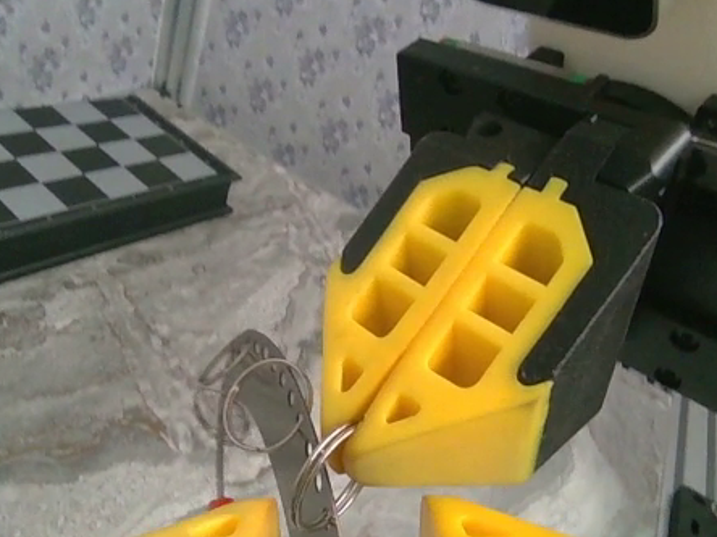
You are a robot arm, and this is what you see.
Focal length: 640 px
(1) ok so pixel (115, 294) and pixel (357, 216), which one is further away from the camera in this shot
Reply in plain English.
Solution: Between pixel (357, 216) and pixel (115, 294), the one that lies farther from the camera is pixel (357, 216).
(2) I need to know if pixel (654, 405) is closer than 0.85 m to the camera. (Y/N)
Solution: Y.
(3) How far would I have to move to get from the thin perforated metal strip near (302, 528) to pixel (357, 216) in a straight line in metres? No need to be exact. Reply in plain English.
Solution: A string stretched from the thin perforated metal strip near (302, 528) to pixel (357, 216) would measure 0.62 m.
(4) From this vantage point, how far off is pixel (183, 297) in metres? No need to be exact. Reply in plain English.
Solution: Pixel (183, 297) has a depth from the camera of 0.53 m.
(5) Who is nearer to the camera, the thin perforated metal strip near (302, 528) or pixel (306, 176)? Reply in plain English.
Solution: Of the thin perforated metal strip near (302, 528) and pixel (306, 176), the camera is closer to the thin perforated metal strip near (302, 528).
